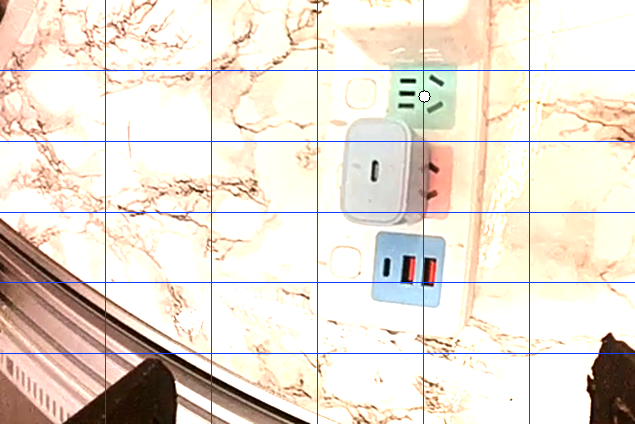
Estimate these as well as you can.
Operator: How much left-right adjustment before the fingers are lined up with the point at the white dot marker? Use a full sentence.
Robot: The side offset from the fingertips to the point at the white dot marker works out to 2.5 cm to the right.
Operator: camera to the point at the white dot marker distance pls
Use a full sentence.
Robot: The distance from the camera to the point at the white dot marker is 22.5 cm.
